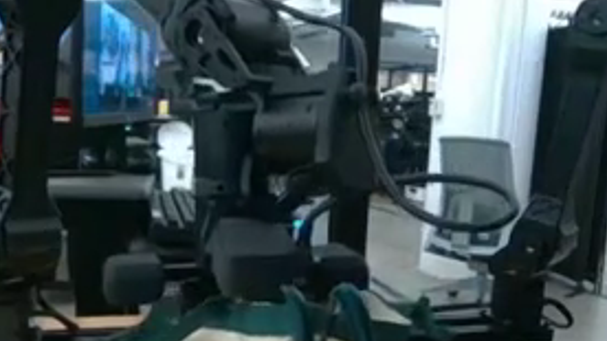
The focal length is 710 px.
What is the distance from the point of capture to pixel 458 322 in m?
0.89

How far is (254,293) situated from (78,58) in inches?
26.97

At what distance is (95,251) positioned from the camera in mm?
1091

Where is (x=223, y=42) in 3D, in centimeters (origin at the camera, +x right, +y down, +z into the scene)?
(-5.3, -8.1, 47.0)

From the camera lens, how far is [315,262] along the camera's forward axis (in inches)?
20.03

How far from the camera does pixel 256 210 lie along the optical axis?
481 millimetres

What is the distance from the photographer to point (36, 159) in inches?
25.67

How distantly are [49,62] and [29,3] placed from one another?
0.174 feet

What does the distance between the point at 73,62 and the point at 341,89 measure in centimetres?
67.6

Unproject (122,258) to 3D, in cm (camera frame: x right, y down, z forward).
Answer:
(-12.3, 5.9, 47.0)

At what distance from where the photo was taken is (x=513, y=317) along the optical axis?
0.89 meters

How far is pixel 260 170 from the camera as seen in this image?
479mm

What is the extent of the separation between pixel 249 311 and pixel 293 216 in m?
0.08

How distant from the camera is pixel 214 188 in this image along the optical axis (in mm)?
485

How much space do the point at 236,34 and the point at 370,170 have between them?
126 millimetres

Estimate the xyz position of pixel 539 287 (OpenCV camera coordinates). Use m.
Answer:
(0.292, 0.146, 0.891)

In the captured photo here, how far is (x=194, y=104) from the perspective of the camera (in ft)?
1.62

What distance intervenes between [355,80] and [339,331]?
16.3 cm
